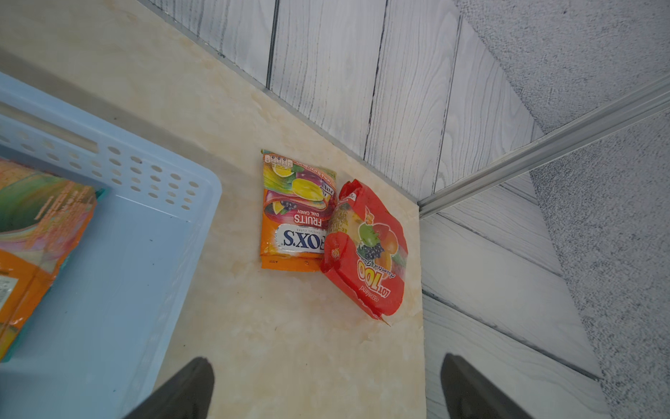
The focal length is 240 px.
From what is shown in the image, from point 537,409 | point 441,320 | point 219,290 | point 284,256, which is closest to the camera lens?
point 219,290

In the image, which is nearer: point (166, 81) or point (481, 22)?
point (166, 81)

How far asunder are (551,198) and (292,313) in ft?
1.52

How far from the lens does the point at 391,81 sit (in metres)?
0.40

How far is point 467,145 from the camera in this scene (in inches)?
18.58

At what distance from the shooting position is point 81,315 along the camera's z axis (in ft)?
0.61

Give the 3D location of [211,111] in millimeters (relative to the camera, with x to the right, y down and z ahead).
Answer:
(-168, -122, 328)

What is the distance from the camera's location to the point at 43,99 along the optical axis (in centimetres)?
16.8

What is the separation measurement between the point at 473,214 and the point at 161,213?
1.779 feet

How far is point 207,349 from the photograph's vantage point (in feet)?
0.75

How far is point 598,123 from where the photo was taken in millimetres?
394

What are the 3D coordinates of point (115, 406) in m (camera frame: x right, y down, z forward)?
(-0.176, 0.147, 0.179)

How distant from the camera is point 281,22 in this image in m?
0.34

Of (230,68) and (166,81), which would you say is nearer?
(166,81)

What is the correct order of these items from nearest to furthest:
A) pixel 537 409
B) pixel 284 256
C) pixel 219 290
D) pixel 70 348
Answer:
1. pixel 70 348
2. pixel 219 290
3. pixel 284 256
4. pixel 537 409

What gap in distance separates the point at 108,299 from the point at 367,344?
307mm

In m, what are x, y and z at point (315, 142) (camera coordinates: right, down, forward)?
(-0.036, -0.109, 0.435)

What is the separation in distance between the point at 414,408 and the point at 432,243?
30.6cm

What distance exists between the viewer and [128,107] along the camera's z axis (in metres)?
0.27

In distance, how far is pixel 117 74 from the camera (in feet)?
0.90

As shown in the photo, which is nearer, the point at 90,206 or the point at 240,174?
the point at 90,206

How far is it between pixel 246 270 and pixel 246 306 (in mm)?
38

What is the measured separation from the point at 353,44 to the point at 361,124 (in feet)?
0.41
